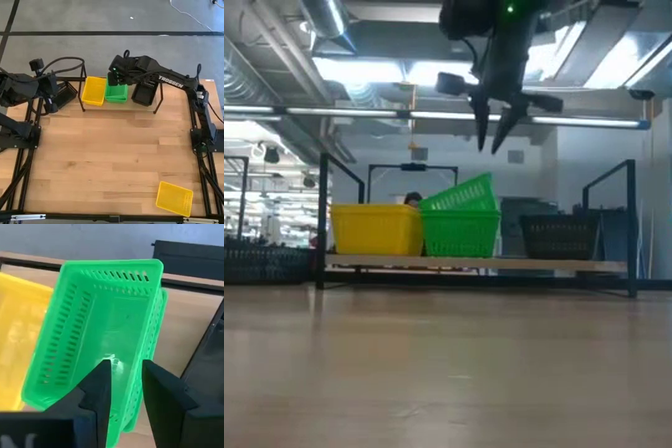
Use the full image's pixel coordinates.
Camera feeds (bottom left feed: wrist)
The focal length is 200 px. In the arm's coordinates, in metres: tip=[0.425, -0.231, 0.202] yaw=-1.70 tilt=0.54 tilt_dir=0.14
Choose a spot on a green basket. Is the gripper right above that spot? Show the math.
Green basket: pixel (104, 330)
Going straight down, the gripper lands at: (133, 369)
Offset right in the image ≈ -0.040 m
Offset up in the image ≈ 0.050 m
Image right, in the arm's axes = (cos(yaw), sin(yaw)) = (cos(-1.70), sin(-1.70)) = (-0.129, -0.992)
Image up, in the arm's axes = (-sin(yaw), cos(yaw)) = (0.992, -0.129)
Move = offset right × image right + offset up × image up = -0.040 × (-0.129, -0.992) + 0.050 × (0.992, -0.129) = (0.055, 0.033) m
Target = tip + move = (0.425, -0.231) + (0.055, 0.033) = (0.480, -0.198) m
Distance to move = √(0.055² + 0.033²) = 0.064 m
Lined up (within 0.02 m)? 0.064 ≥ 0.02, so no
